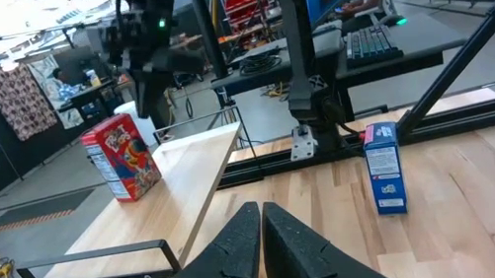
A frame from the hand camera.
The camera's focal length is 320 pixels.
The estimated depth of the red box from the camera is 484mm.
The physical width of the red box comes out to 83mm.
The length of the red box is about 125mm.
